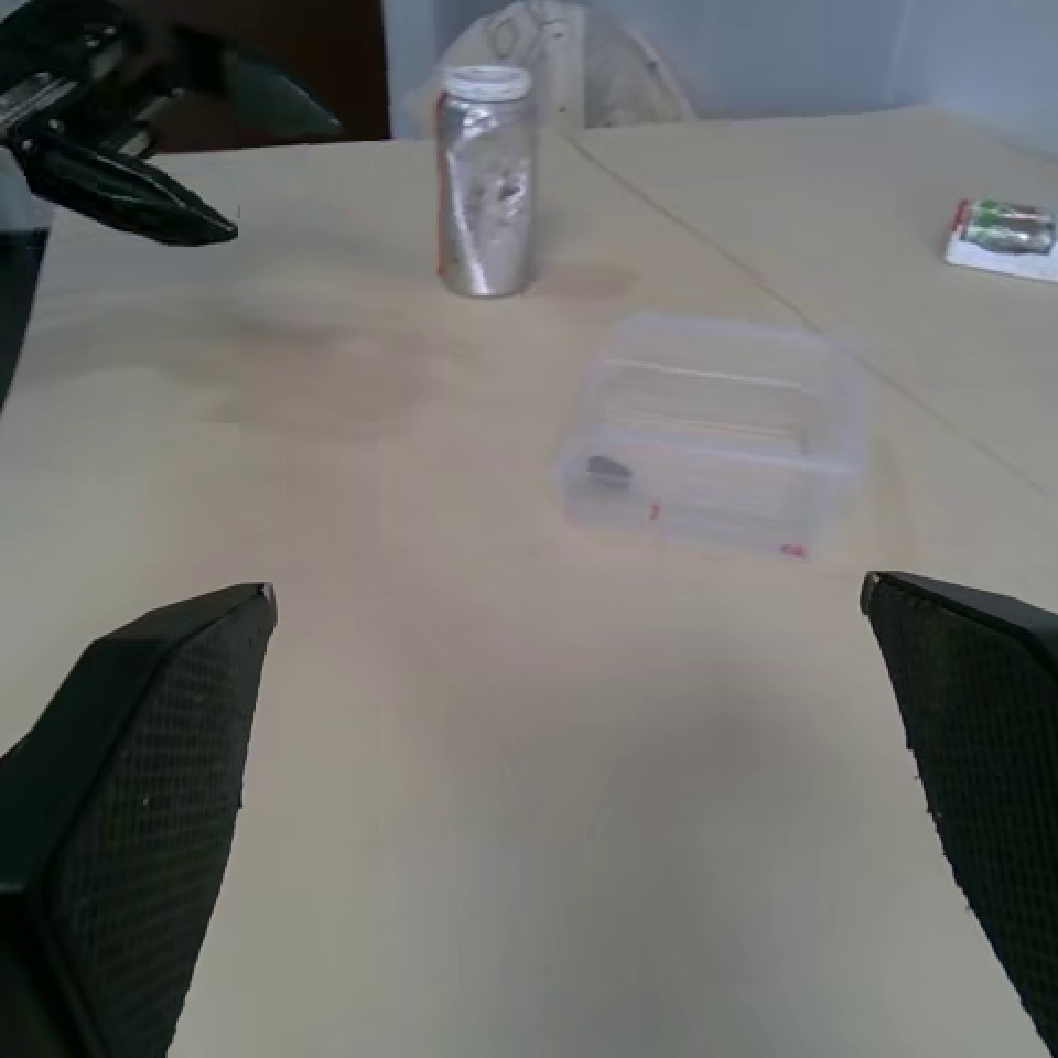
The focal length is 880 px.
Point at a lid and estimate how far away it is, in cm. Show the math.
Pixel: (468, 82)
Edges: (444, 82), (530, 82)
Size in pixels = 530 − 444 = 86 px
Actual size ≈ 4.3 cm
Depth = focal length × actual size ÷ size in pixels = 880 × 4.3 ÷ 86 = 44.0 cm
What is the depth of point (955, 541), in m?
0.322
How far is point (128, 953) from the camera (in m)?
0.064
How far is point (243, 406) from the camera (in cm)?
38.3
